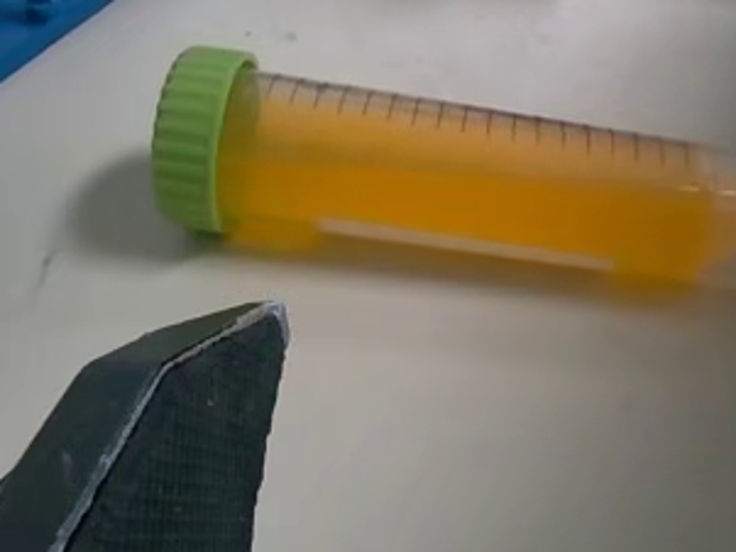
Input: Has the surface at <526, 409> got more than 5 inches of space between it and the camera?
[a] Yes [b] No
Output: a
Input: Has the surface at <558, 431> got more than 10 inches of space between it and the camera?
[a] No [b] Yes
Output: a
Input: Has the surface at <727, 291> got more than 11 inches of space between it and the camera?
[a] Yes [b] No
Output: b
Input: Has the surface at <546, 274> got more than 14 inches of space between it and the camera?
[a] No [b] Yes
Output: a
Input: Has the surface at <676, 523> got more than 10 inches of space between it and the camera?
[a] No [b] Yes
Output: a
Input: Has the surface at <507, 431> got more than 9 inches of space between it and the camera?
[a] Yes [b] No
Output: b
